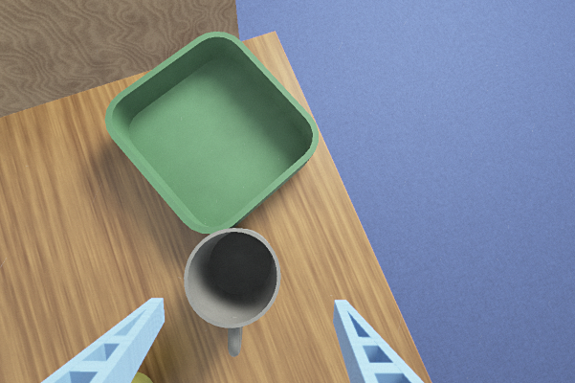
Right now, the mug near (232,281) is 8 in from the gripper tips.
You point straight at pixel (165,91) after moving 5 in to the left and 5 in up.
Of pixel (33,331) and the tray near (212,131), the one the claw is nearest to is the tray.
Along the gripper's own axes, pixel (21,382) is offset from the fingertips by 10 in to the left, 7 in down and 5 in forward.
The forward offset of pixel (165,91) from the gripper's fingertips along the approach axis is 10 in.
